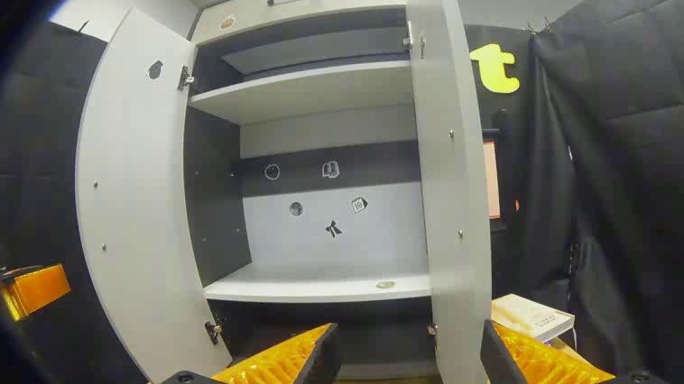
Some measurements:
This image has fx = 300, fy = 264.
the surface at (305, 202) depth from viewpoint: 31.0 in
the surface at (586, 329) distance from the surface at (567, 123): 29.3 in
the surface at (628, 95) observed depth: 18.5 in
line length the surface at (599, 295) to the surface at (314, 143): 39.1 in
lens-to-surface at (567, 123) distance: 25.0 in
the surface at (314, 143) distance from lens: 31.2 in
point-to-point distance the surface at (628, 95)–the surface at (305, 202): 40.5 in
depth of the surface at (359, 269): 25.5 in
